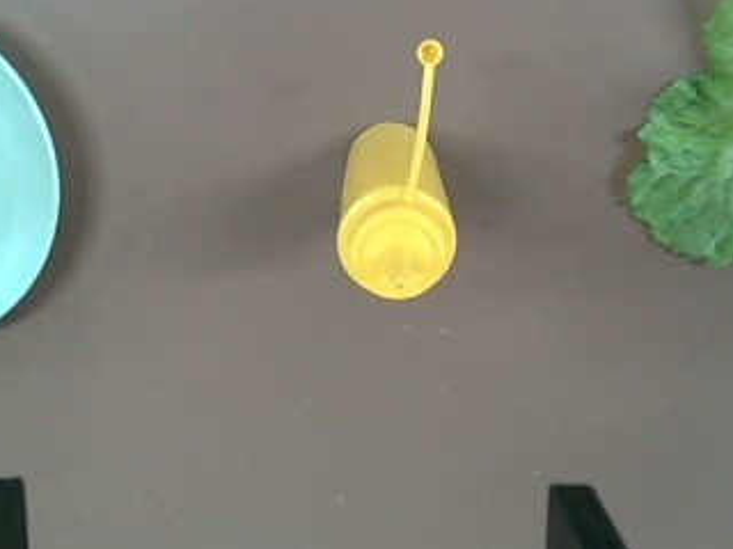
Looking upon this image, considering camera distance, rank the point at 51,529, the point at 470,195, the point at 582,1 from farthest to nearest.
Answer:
1. the point at 51,529
2. the point at 470,195
3. the point at 582,1

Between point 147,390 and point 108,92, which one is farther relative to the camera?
point 147,390

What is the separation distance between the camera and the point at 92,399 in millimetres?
538

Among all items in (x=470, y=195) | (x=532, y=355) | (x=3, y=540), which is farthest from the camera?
(x=532, y=355)

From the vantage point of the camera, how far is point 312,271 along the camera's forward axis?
508mm

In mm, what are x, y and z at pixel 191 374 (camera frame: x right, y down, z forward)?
(-104, 58, 532)

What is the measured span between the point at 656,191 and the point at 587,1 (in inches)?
4.32

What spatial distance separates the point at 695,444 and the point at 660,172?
177 millimetres

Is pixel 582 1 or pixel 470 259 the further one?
pixel 470 259

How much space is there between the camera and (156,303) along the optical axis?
0.516m

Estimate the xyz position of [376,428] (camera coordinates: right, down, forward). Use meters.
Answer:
(0.006, 0.091, 0.543)

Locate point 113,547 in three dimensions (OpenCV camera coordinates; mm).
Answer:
(-160, 171, 574)

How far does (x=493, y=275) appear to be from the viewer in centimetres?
50.9

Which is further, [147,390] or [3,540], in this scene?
[147,390]

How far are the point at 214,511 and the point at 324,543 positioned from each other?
71 millimetres

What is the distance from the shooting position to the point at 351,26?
46.0 centimetres

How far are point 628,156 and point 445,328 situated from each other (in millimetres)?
142

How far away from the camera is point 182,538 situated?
571 mm

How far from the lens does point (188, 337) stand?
1.716 ft

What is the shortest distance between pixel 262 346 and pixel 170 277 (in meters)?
0.067

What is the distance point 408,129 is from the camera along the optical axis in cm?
47.0

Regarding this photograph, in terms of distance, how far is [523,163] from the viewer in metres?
0.486

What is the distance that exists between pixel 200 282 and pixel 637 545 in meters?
0.316
